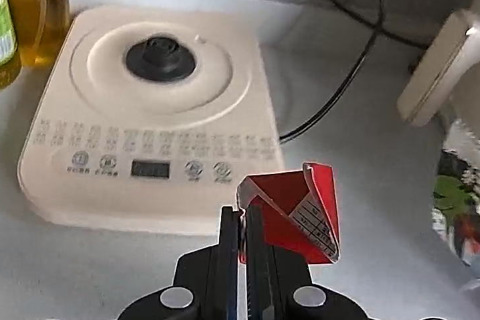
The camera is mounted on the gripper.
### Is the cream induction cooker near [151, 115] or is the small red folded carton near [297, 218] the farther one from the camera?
The cream induction cooker

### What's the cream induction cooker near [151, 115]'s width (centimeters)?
17.0 centimeters

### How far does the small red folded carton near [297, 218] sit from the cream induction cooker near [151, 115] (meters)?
0.178 meters

